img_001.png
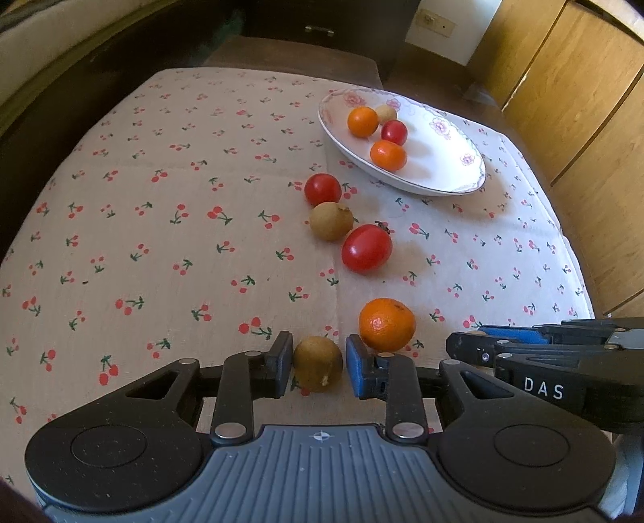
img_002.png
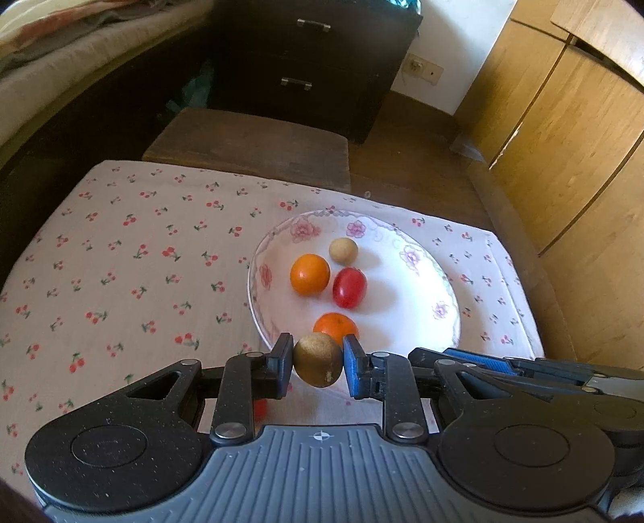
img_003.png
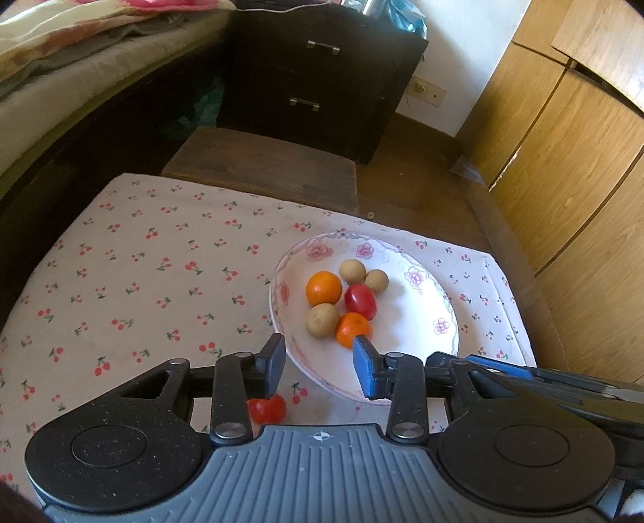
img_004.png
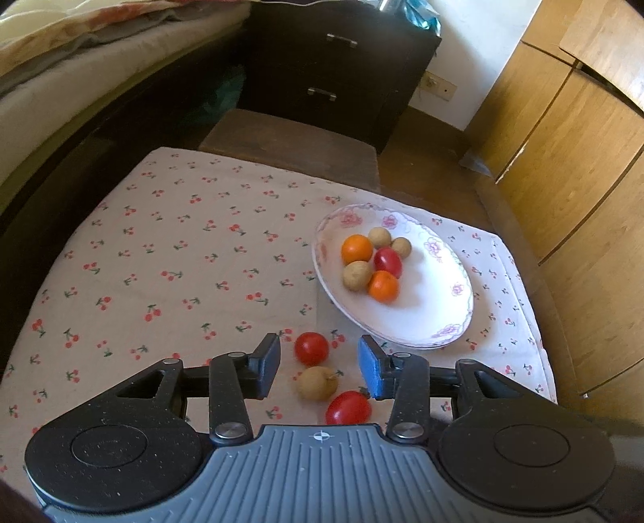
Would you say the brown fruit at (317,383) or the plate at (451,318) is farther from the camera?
plate
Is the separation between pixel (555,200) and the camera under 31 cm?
No
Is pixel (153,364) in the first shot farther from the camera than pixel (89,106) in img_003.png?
No
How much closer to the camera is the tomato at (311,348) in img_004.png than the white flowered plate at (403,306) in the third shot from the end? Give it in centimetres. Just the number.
4.8
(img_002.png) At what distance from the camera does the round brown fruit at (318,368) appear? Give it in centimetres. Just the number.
13.6
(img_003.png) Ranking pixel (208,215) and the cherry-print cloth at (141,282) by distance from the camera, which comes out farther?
pixel (208,215)
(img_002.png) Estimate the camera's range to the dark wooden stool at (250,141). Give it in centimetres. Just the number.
37.8
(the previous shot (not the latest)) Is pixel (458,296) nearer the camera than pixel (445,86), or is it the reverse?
pixel (458,296)
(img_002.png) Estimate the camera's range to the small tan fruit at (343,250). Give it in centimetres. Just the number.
27.0
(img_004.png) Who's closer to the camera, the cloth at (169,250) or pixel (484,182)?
cloth at (169,250)
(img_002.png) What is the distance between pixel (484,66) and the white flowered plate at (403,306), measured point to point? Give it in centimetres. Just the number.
127.1
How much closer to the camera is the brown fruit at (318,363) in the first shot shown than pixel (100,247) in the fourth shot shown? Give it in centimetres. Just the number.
8.9
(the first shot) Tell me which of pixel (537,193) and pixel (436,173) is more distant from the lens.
pixel (537,193)
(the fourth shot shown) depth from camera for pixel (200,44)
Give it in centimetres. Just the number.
43.9
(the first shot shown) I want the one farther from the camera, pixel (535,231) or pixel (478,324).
pixel (535,231)
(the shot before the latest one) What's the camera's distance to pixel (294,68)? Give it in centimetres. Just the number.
73.0
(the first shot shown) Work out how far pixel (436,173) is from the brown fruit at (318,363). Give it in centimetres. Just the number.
23.9
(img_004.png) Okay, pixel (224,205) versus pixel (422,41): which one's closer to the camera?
pixel (224,205)
